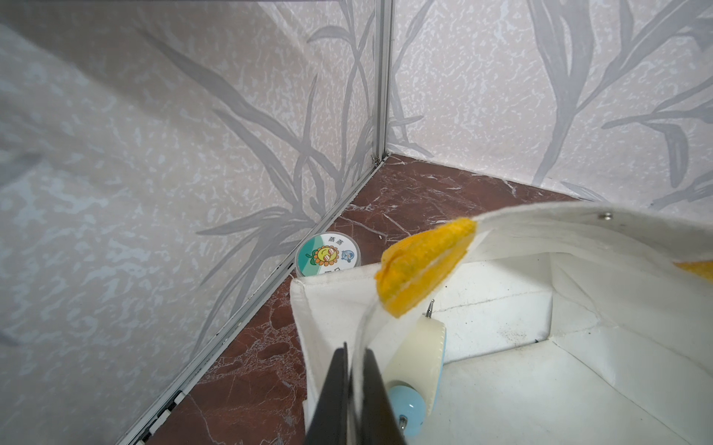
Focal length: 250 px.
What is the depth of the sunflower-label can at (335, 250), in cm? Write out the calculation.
Actual span ~ 7.9 cm
Opposite edges: (295, 258), (357, 247)
Span in pixels = sqrt((357 - 295)**2 + (258 - 247)**2) = 63 px
Depth = focal length * actual span / span in pixels = 250 * 7.9 / 63 = 31.3 cm
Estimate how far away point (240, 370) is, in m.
0.302
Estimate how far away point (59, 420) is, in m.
0.243
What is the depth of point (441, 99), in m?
0.581
